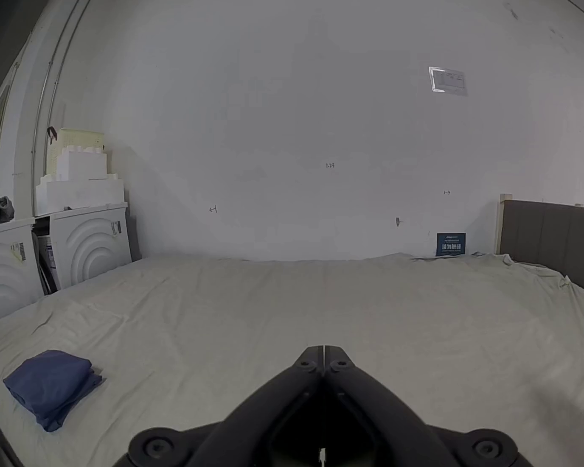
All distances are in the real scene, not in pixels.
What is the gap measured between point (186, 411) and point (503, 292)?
0.862m

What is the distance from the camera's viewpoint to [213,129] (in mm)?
1227

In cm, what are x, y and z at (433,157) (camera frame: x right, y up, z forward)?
(70.5, 39.7, 103.9)

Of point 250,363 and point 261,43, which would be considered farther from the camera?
point 261,43

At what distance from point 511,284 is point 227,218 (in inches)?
52.17

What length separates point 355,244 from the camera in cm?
118.1

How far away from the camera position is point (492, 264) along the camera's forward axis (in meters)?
0.773

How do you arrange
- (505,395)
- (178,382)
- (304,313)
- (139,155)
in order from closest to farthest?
(505,395), (178,382), (304,313), (139,155)

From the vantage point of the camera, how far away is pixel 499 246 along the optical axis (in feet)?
3.035

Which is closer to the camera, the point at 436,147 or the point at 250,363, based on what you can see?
the point at 250,363

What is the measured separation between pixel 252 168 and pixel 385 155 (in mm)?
674

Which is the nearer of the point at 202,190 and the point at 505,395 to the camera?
the point at 505,395

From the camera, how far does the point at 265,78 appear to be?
44.49 inches

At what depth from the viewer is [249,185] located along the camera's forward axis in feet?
4.064

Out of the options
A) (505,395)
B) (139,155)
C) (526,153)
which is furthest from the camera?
(139,155)

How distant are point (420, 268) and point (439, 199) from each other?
1.447 feet

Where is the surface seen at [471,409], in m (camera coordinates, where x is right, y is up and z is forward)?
(0.261, -0.267, 0.224)

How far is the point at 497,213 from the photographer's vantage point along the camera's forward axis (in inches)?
39.10

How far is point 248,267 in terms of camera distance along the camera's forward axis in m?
1.056

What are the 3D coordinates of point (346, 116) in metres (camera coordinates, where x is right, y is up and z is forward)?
(0.256, 0.587, 1.093)

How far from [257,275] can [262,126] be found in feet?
2.502

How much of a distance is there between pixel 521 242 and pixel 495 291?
0.458 meters

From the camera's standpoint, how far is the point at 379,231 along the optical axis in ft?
3.768
